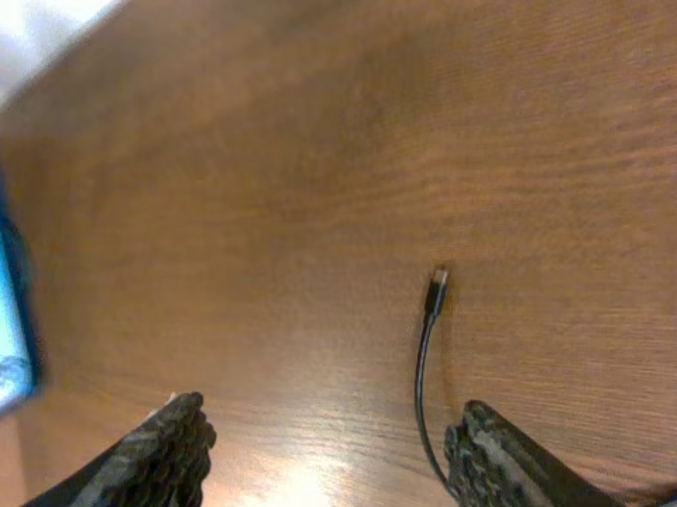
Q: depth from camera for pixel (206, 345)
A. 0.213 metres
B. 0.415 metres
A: B
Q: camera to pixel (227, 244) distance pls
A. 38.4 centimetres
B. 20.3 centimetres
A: A
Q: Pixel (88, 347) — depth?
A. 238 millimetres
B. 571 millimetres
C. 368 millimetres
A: B
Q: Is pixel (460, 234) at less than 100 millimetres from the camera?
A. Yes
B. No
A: B
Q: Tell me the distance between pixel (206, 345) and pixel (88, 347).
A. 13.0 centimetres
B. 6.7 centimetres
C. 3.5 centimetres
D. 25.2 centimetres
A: D
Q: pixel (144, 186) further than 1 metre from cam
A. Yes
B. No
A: B
